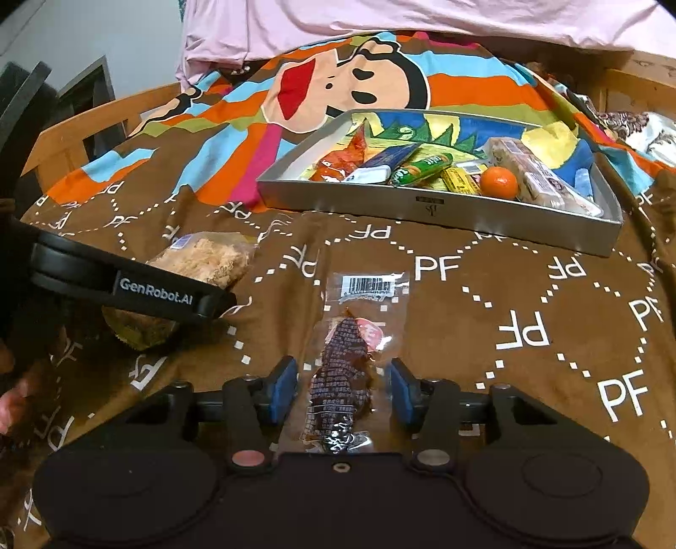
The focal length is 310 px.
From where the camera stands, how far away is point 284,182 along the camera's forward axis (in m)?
0.292

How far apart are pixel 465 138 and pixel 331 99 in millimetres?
234

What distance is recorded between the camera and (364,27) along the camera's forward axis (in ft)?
1.765

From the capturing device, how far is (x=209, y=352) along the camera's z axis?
5.79 inches

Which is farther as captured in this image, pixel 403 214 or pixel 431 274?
pixel 403 214

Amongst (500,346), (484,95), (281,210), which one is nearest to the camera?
(500,346)

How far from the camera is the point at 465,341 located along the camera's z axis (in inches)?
6.18

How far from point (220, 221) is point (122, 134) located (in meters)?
0.533

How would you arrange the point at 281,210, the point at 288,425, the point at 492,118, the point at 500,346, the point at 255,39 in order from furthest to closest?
the point at 255,39, the point at 492,118, the point at 281,210, the point at 500,346, the point at 288,425

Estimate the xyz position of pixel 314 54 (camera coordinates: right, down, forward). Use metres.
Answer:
(-0.059, -0.513, 0.543)

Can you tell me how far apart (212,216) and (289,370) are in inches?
8.36

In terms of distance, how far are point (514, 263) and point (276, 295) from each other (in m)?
0.159

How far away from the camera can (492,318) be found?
165 mm

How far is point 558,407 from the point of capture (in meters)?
0.115

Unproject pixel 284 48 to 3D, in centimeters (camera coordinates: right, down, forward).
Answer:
(-14.9, -62.4, 62.7)

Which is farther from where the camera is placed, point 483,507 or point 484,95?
point 484,95

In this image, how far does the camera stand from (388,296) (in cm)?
18.7

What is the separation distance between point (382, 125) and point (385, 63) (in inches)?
7.88

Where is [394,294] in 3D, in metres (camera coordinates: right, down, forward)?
(0.031, 0.002, 0.188)

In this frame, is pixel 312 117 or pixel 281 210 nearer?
pixel 281 210

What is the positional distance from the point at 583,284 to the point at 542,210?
64 mm

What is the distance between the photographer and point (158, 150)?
347 millimetres

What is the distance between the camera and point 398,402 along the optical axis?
106 mm
